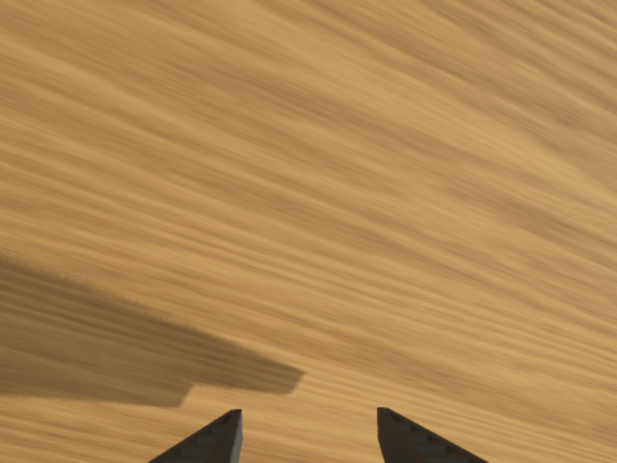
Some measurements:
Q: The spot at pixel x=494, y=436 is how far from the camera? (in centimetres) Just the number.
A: 16.4
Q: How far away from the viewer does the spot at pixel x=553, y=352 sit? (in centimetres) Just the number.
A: 15.4
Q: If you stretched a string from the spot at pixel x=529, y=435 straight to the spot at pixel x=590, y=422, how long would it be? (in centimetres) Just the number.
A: 2.2
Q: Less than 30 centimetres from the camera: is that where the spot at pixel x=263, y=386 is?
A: Yes
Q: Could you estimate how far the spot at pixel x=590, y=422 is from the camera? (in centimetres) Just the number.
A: 16.9
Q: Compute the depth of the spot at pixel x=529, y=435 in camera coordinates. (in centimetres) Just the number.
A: 16.7
